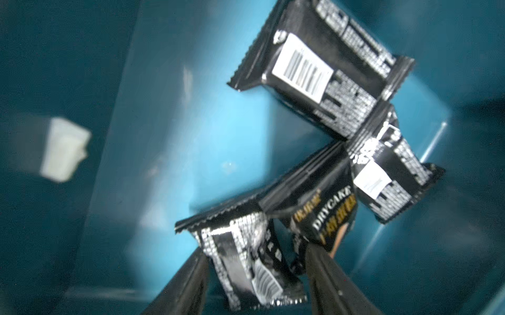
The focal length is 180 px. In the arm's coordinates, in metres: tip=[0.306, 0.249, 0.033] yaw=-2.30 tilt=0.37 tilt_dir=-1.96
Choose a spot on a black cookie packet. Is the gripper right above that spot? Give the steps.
Black cookie packet: at (245, 261)
Going straight down, the gripper lands at: (254, 257)
Offset right in the image ≈ -0.005 m
Offset up in the image ≈ 0.003 m
Image right, in the arm's axes = (cos(yaw), sin(yaw)) = (cos(-2.30), sin(-2.30)) = (-0.666, -0.746)
Image up, in the arm's axes = (-sin(yaw), cos(yaw)) = (0.746, -0.666)
Move = offset right * image right + offset up * image up = -0.005 * (-0.666, -0.746) + 0.003 * (0.746, -0.666) = (0.006, 0.002) m
New position = tip + move = (0.306, 0.249) + (0.006, 0.002) = (0.312, 0.251) m
Distance to move = sqrt(0.006^2 + 0.002^2) = 0.006 m
Lined up (within 0.02 m)? 0.006 < 0.02, so yes
